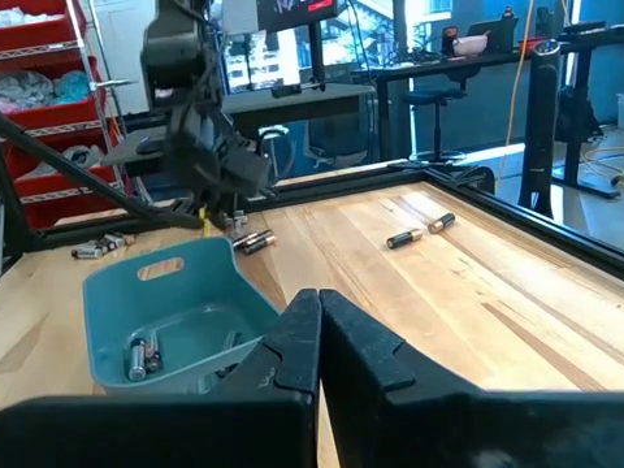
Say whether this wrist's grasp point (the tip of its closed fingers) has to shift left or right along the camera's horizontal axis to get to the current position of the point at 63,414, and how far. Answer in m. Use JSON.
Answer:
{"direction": "left", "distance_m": 0.023}

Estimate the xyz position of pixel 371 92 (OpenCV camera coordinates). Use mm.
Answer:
(163, -395, 1199)

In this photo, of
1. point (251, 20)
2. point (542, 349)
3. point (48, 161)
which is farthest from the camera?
point (251, 20)

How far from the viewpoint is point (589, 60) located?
292.5 centimetres

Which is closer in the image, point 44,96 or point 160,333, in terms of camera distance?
point 160,333

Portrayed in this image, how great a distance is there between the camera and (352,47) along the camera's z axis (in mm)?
3418

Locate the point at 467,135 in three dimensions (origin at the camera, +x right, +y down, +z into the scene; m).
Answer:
(1.304, -0.831, 3.675)

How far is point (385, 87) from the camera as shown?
104.78 inches

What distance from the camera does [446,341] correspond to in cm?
37.0

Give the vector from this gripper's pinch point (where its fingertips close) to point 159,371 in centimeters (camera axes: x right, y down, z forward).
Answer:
(-13.5, 10.0, 24.6)

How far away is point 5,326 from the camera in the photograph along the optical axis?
46.1 centimetres

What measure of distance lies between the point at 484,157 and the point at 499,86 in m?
0.59

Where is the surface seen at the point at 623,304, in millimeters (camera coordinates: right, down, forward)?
(276, 63, 393)

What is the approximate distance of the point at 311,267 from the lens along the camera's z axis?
52.8cm

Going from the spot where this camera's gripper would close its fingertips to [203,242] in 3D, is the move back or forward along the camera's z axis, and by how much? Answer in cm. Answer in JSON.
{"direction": "forward", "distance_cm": 30.5}

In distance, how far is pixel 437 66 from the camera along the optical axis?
8.166ft

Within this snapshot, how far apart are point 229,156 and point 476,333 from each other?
345 millimetres

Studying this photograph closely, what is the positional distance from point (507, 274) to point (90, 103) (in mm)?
1501

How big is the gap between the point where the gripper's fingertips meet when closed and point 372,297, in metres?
0.35

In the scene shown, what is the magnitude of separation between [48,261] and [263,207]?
36.2 cm

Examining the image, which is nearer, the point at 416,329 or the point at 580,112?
the point at 416,329

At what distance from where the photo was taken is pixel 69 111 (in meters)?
1.46

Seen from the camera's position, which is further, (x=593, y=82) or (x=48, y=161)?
(x=593, y=82)

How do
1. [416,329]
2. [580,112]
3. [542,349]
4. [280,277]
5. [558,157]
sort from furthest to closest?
[558,157] > [580,112] > [280,277] > [416,329] > [542,349]

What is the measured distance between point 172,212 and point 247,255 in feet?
0.76

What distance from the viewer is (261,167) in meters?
0.55

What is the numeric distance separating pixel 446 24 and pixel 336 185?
3179mm
